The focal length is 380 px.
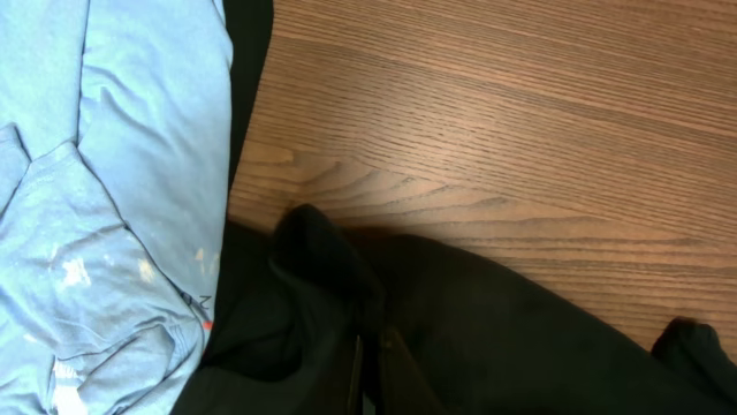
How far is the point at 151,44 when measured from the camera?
27.6 centimetres

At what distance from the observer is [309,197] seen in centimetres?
31.5

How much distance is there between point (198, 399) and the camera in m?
0.319

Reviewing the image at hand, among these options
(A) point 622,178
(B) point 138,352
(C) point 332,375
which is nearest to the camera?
(C) point 332,375

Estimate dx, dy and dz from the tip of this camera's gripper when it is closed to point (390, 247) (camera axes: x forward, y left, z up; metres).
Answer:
(0.226, -0.019, 0.001)

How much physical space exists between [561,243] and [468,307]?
0.104 meters

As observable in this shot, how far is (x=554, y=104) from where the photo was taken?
0.315 m

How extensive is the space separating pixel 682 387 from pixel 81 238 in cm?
52.4

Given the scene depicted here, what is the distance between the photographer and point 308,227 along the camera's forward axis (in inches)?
11.91

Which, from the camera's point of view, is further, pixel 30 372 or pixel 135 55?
pixel 30 372

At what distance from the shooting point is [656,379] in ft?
1.083

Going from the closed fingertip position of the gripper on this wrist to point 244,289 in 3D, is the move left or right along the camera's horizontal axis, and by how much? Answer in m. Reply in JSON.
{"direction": "left", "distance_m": 0.106}

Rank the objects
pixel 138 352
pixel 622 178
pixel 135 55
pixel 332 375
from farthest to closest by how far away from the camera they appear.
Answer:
pixel 622 178 > pixel 138 352 > pixel 135 55 > pixel 332 375

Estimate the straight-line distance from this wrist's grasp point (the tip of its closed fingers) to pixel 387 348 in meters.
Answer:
0.020

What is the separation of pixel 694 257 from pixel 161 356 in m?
0.481

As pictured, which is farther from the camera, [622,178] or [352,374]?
[622,178]

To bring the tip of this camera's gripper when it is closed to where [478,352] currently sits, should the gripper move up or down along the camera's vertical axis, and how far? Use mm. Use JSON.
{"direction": "down", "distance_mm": 88}

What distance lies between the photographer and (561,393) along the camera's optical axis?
0.323 meters

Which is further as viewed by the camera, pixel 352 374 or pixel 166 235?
pixel 166 235

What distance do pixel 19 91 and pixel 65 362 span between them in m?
0.215

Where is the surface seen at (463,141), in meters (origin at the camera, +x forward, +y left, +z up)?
(0.315, -0.079, 0.057)

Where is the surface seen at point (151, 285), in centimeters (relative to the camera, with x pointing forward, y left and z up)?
(29.8, 17.5, -6.2)

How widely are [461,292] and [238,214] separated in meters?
0.198

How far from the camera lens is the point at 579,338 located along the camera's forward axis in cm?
32.6

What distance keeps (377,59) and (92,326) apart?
12.41 inches

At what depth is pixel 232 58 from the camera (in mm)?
287

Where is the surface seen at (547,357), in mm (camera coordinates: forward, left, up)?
(322, -154, -129)
